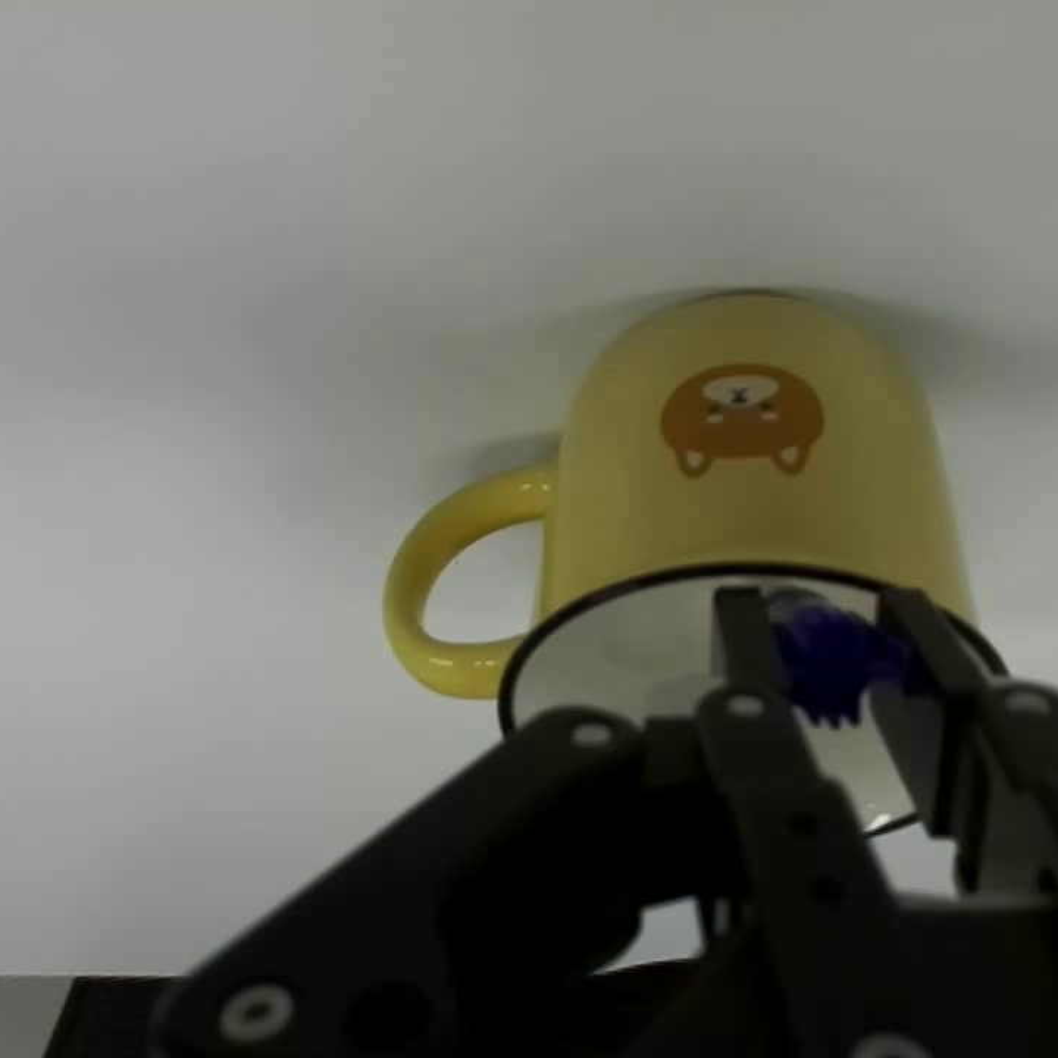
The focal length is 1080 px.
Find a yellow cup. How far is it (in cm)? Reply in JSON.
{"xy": [750, 460], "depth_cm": 19.0}
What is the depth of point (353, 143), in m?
0.21
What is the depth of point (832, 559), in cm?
17.3
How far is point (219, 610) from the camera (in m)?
0.33
